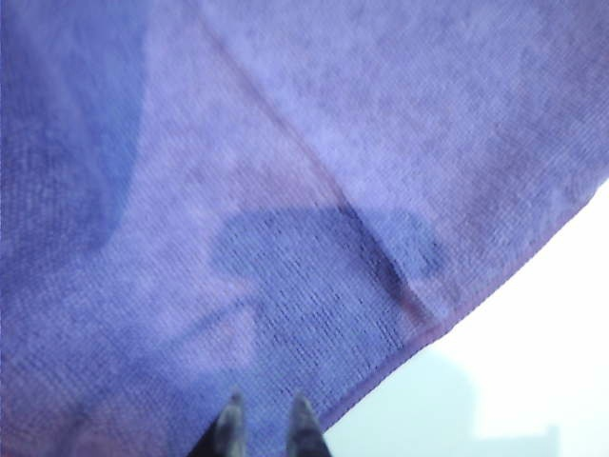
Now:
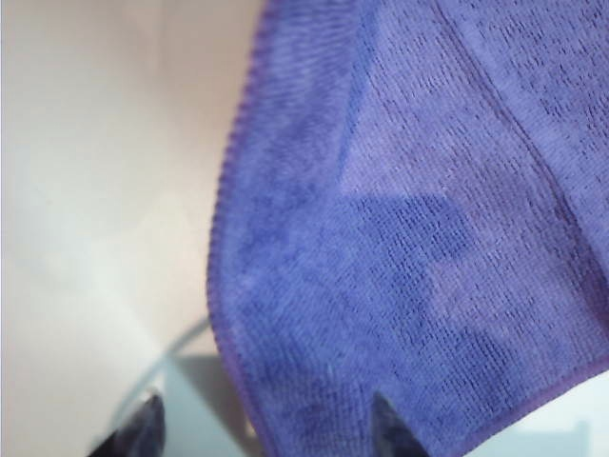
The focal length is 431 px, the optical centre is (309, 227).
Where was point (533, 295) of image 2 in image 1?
[337, 292]
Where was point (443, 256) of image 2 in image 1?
[245, 268]
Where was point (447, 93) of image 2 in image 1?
[225, 108]
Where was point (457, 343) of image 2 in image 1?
[269, 352]
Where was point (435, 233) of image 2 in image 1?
[234, 246]
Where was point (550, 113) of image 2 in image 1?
[328, 114]
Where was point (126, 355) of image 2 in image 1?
out of view
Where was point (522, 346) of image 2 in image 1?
[332, 343]
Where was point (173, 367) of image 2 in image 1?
out of view
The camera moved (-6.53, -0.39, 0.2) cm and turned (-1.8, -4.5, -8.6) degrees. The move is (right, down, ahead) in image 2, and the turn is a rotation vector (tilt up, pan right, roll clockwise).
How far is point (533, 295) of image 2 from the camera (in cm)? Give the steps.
Match in image 1: (337, 292)
Lens distortion: small
With the camera's turn undone = (337, 292) rotated by (1.8, 4.5, 8.6) degrees = (362, 285)
Parallax in x = 362 - 533 = -171 px
Pixels from centre = 362 - 309 = 53 px
Depth = (focal length * move right - pixels from centre * move ahead) / parallax = (431 * (-6.53) - 53 * 0.2) / (-171) = (-2814.43 - 10.6) / (-171) = -2825.03 / (-171) = 16.5 cm
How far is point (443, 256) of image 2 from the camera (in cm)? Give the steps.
Match in image 1: (245, 268)
Lens distortion: small
With the camera's turn undone = (245, 268) rotated by (1.8, 4.5, 8.6) degrees = (275, 247)
Parallax in x = 275 - 443 = -168 px
Pixels from centre = 275 - 309 = -34 px
Depth = (focal length * move right - pixels from centre * move ahead) / parallax = (431 * (-6.53) - (-34) * 0.2) / (-168) = (-2814.43 - (-6.8)) / (-168) = -2807.63 / (-168) = 16.7 cm
